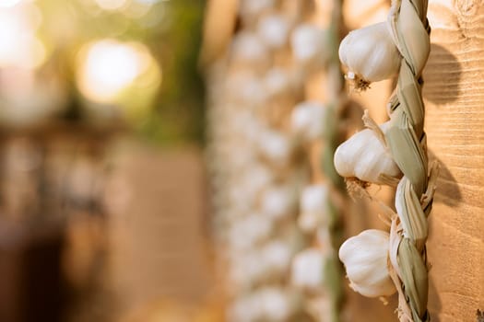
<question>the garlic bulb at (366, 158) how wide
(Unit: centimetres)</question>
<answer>5.2 centimetres</answer>
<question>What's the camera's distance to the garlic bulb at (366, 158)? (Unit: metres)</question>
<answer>0.732 metres</answer>
